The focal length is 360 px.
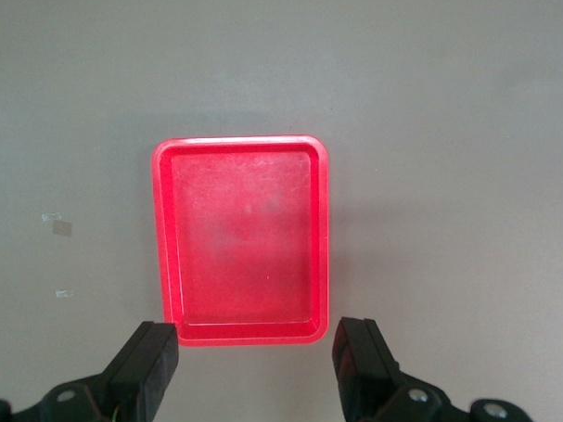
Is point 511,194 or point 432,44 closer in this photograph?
point 432,44

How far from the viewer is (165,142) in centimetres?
53.4

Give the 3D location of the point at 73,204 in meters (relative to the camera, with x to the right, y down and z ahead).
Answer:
(-0.335, -0.011, 0.575)

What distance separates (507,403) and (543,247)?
567mm

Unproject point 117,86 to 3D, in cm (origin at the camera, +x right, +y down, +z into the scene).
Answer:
(-25.1, -19.0, 54.7)

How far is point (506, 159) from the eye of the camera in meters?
0.565

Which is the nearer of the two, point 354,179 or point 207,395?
point 354,179

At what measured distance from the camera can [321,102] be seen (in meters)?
0.551

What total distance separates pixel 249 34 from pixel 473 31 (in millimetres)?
336

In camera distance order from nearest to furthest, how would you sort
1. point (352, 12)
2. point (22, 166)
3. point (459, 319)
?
point (352, 12) < point (22, 166) < point (459, 319)

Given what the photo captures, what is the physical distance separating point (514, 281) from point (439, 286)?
127 mm

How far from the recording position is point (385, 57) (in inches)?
21.28

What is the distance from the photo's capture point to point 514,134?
558 mm

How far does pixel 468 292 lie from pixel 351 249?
215mm

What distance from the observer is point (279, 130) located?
0.557m

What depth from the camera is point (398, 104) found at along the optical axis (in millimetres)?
551

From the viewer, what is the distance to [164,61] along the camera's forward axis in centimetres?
54.1
